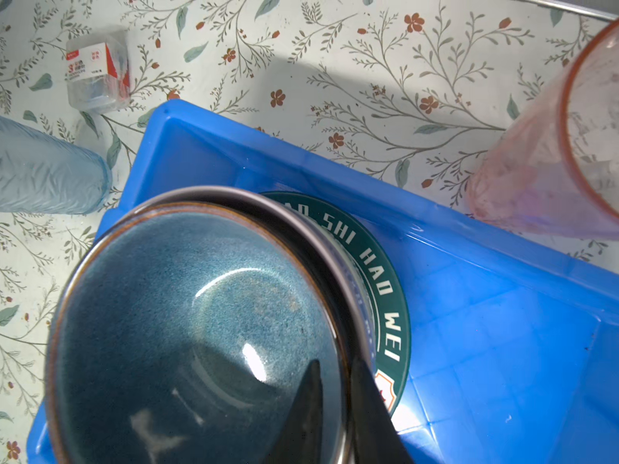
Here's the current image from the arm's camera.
**Question:** Someone sees this photo directly on a screen. Which half, right or left, should they look at to find the red label at (96, 69)?
**Answer:** left

**Question:** Is the strip of image to the left of the blue tumbler at (40, 168) wider than the strip to its right?
**Answer:** no

